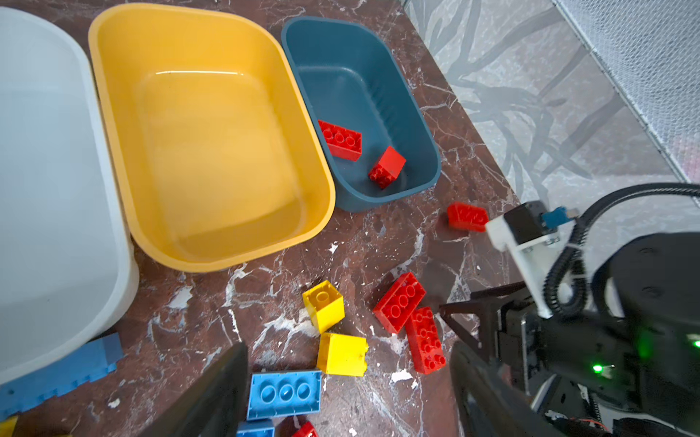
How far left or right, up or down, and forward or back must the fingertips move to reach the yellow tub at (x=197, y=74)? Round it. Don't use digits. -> Eighteen centimetres left, then ten centimetres up, then twenty-seven centimetres forward.
